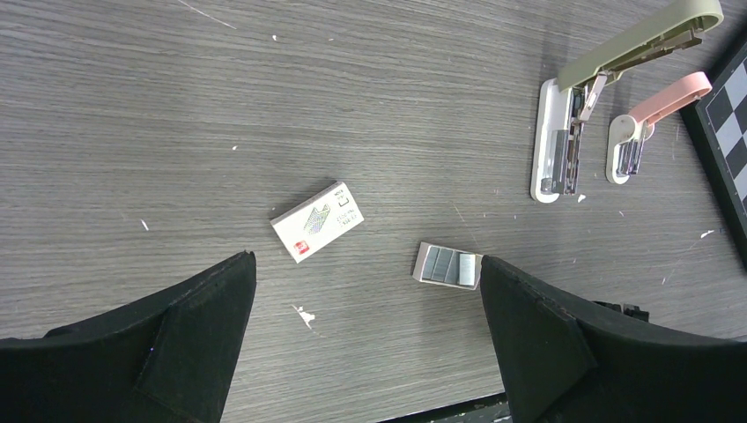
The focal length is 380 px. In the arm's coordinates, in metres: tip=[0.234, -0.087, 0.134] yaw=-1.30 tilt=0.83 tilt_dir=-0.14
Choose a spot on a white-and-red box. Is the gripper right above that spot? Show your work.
White-and-red box: pixel (317, 220)
Spot straight below the gripper: (303, 222)
Offset right in the image ≈ 0.009 m
Offset up in the image ≈ 0.000 m
Image right, in the arm's axes = (cos(yaw), sin(yaw)) = (cos(-1.30), sin(-1.30)) = (0.267, -0.964)
Image up, in the arm's axes = (-sin(yaw), cos(yaw)) = (0.964, 0.267)
Move = offset right × image right + offset up × image up = 0.009 × (0.267, -0.964) + 0.000 × (0.964, 0.267) = (0.002, -0.009) m
Target = tip + move = (0.234, -0.087) + (0.002, -0.009) = (0.236, -0.096) m
Length of the move = √(0.002² + (-0.009)²) = 0.009 m
Lined up (within 0.02 m)? 0.009 < 0.02, so yes
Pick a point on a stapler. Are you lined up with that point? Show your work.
Stapler: pixel (564, 133)
Spot straight below the gripper: (303, 222)
Offset right in the image ≈ 0.212 m
Offset up in the image ≈ 0.062 m
Image right, in the arm's axes = (cos(yaw), sin(yaw)) = (cos(-1.30), sin(-1.30)) = (0.267, -0.964)
Image up, in the arm's axes = (-sin(yaw), cos(yaw)) = (0.964, 0.267)
Move = offset right × image right + offset up × image up = 0.212 × (0.267, -0.964) + 0.062 × (0.964, 0.267) = (0.116, -0.188) m
Target = tip + move = (0.234, -0.087) + (0.116, -0.188) = (0.350, -0.275) m
Length of the move = √(0.116² + (-0.188)²) = 0.221 m
Lined up (within 0.02 m)? 0.221 ≥ 0.02, so no
